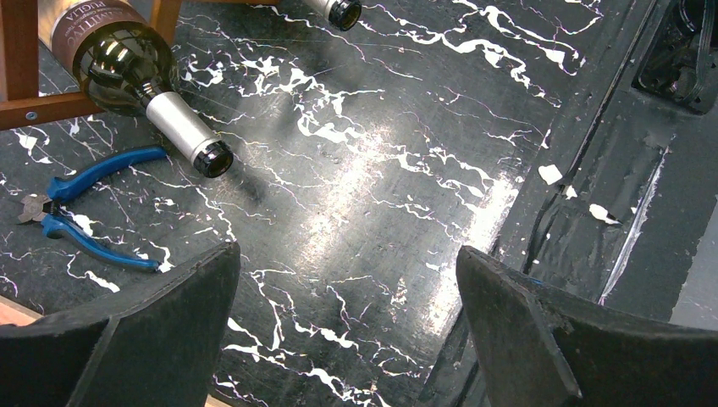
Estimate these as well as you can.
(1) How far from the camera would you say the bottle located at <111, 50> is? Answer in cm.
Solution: 26.3
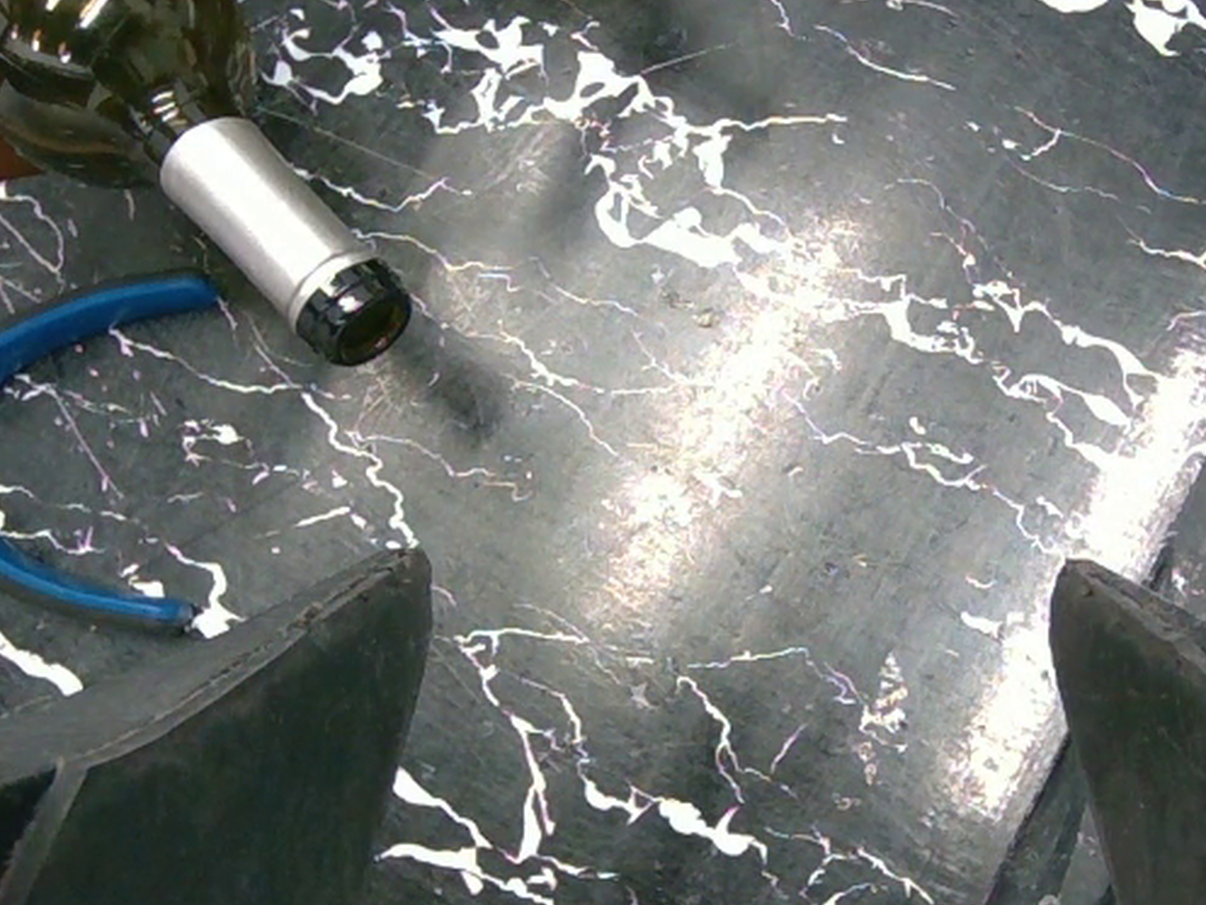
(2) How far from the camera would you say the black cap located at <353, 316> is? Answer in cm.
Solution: 26.1
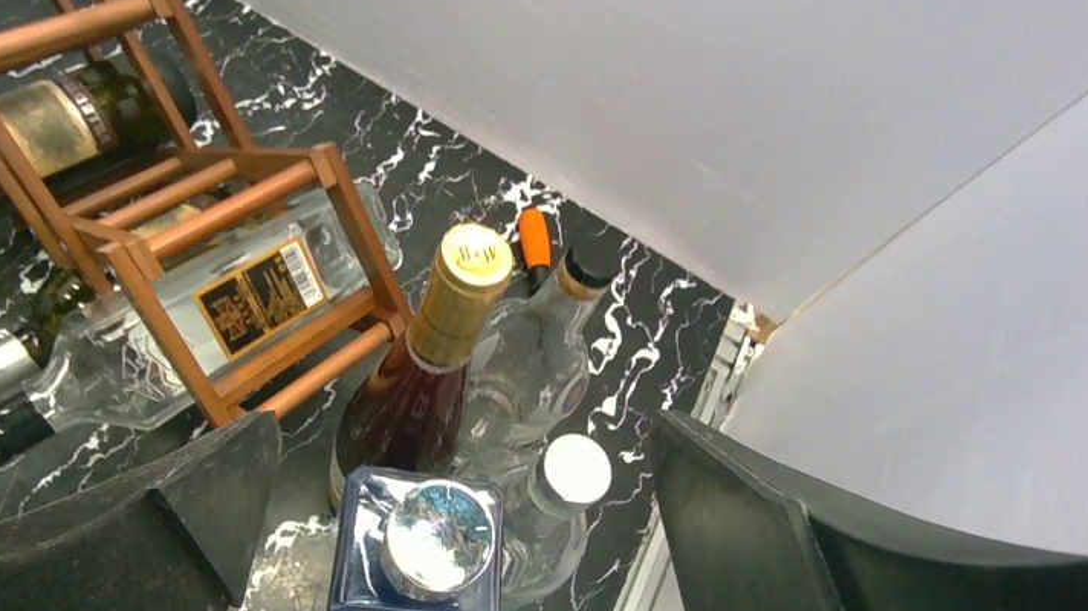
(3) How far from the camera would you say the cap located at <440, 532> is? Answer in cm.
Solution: 20.4
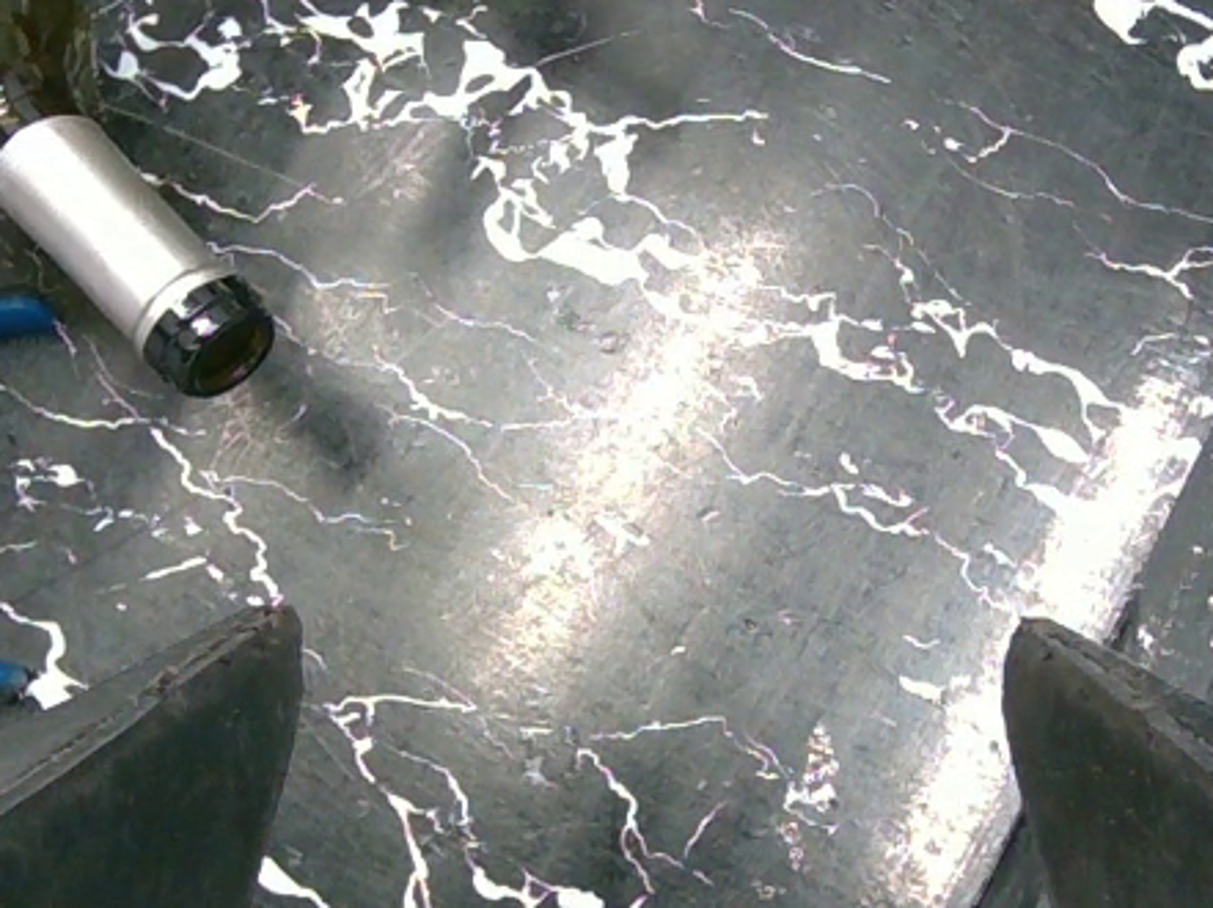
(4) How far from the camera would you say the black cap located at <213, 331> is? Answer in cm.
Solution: 26.1
